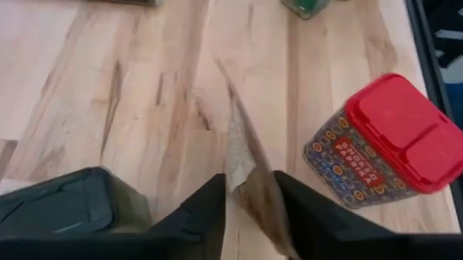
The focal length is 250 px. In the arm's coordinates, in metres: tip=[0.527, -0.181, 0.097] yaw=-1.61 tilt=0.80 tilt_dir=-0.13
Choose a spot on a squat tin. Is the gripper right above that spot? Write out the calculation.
Squat tin: pixel (386, 143)
Going straight down, the gripper lands at: (227, 217)
Error right in the picture: about 0.077 m
Error up in the picture: about 0.026 m
Picture right, in the arm's axes = (cos(yaw), sin(yaw)) = (cos(-1.61), sin(-1.61)) = (-0.039, -0.999)
Picture up, in the arm's axes = (-sin(yaw), cos(yaw)) = (0.999, -0.039)
Move = error right * picture right + error up * picture up = 0.077 * (-0.039, -0.999) + 0.026 * (0.999, -0.039) = (0.023, -0.078) m
Target = tip + move = (0.527, -0.181) + (0.023, -0.078) = (0.550, -0.259) m
Length of the move = sqrt(0.023^2 + (-0.078)^2) = 0.081 m
Lined up (within 0.02 m)? 0.081 >= 0.02, so no
